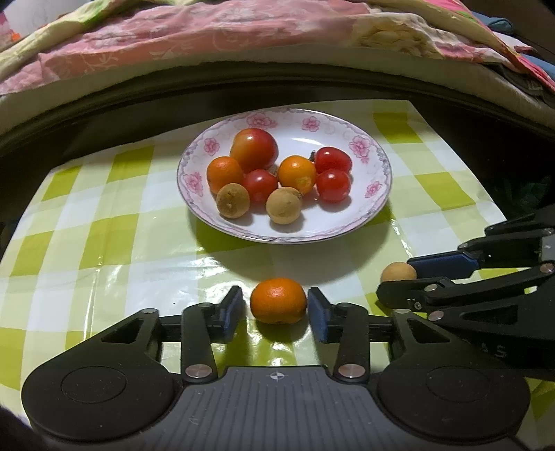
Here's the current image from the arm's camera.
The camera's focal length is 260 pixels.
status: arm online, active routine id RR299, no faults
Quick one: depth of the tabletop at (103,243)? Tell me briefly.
Depth: 19 centimetres.
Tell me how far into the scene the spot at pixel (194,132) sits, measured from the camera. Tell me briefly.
Close to 29 centimetres.
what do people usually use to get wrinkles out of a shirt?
an iron
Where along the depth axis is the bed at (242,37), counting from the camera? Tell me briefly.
Around 21 centimetres.
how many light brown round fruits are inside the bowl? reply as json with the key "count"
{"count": 2}
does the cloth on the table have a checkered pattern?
yes, it does
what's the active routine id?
RR299
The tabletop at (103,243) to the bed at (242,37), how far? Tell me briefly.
Roughly 24 centimetres in a straight line.
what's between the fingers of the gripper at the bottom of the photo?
a small round orange fruit
